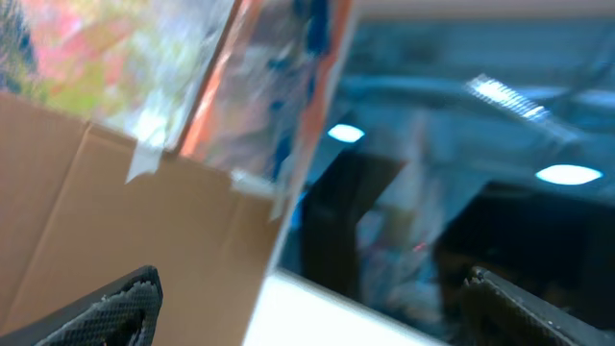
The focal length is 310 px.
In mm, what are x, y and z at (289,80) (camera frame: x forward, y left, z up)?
(844, 54, 252)

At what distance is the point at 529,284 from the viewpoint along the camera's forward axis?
0.704 meters

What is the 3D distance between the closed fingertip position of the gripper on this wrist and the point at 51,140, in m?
0.491

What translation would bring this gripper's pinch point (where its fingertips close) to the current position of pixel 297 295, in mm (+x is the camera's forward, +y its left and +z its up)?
(817, 35, -323)

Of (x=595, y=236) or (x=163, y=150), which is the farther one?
(x=595, y=236)

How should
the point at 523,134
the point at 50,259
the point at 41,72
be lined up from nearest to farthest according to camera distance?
the point at 41,72 < the point at 50,259 < the point at 523,134

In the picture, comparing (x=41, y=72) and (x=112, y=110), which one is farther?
(x=112, y=110)

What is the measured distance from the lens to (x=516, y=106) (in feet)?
2.692

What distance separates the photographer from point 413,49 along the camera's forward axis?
3.237 feet

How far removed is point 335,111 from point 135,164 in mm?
671

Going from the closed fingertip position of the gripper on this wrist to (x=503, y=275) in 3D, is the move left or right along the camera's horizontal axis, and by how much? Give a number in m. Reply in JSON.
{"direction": "right", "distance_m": 0.457}

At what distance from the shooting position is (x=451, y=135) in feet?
2.851

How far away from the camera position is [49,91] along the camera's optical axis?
417 mm

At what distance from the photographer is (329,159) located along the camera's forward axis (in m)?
1.014

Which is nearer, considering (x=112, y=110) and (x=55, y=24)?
(x=55, y=24)

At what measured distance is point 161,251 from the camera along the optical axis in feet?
2.010

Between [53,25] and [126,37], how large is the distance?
9.3cm

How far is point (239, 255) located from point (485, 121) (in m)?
0.752

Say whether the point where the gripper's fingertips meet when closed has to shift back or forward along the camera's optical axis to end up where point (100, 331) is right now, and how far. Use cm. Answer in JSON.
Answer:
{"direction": "back", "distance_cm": 2.3}

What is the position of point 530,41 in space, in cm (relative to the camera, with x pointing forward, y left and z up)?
(84.8, -60.7, 36.2)

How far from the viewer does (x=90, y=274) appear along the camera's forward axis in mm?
506

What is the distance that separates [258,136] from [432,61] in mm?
588

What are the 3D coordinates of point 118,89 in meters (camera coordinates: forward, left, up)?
(0.489, 0.302, 0.132)

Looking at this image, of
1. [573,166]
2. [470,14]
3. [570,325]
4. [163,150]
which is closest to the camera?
[570,325]

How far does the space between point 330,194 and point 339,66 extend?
16.91 inches

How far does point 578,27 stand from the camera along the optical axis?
0.808 m

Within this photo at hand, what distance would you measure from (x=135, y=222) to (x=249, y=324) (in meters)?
0.546
